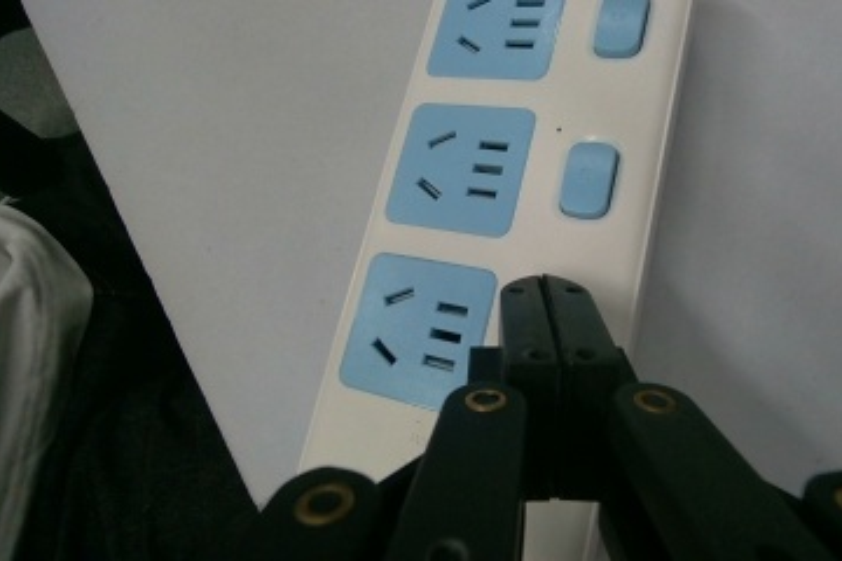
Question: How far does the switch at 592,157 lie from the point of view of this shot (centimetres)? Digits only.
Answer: 11.7

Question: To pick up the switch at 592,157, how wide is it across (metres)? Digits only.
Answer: 0.012

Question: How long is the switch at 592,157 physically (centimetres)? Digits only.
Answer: 1.9

